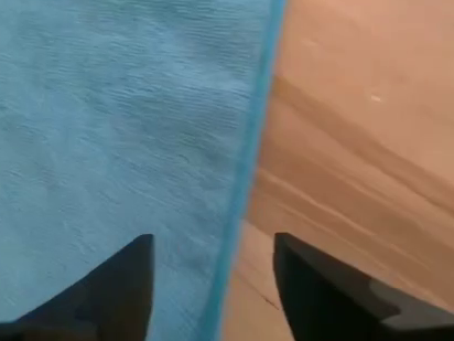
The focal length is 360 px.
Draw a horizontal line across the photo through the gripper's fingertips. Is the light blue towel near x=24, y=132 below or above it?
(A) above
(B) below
(A) above
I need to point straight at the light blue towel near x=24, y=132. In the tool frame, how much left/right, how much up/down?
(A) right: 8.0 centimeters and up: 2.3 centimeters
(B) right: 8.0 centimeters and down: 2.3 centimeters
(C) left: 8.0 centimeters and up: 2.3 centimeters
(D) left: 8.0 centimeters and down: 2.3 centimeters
(C) left: 8.0 centimeters and up: 2.3 centimeters
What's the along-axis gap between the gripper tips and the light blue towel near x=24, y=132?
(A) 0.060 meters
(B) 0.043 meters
(A) 0.060 meters
